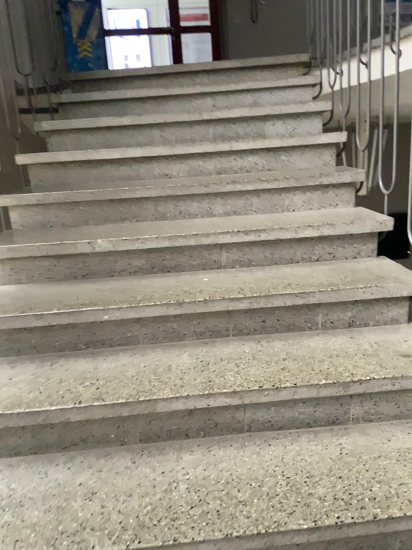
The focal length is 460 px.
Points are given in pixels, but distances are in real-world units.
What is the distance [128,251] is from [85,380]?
1.88 ft

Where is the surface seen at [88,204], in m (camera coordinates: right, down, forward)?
(-0.54, -0.30, 2.10)

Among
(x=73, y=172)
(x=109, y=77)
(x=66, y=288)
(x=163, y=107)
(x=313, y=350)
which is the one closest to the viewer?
(x=313, y=350)

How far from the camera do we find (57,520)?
1.05m

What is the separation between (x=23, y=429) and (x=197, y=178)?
1282 mm

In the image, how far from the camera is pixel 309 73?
8.79ft

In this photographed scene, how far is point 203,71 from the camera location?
284 cm

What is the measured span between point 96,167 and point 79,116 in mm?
573

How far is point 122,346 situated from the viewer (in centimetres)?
153

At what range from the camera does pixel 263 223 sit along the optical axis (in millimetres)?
1754

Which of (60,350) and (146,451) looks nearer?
(146,451)

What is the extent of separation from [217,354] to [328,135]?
1.39 metres

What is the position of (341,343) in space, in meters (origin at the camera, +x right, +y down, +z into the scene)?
(0.43, 0.24, 1.46)

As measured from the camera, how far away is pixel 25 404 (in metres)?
1.25

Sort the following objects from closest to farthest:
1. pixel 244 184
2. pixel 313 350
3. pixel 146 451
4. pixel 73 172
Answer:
pixel 146 451 → pixel 313 350 → pixel 244 184 → pixel 73 172

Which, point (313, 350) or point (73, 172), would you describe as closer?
point (313, 350)

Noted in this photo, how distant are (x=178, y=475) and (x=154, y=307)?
0.52 metres

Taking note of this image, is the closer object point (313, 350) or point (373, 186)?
point (313, 350)

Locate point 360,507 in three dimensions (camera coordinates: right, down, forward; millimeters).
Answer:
(351, 537, 1030)

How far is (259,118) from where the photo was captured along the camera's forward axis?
8.23 ft

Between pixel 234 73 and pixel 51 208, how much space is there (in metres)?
1.45

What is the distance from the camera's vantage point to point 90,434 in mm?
1271

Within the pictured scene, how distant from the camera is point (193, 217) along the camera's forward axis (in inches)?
76.3
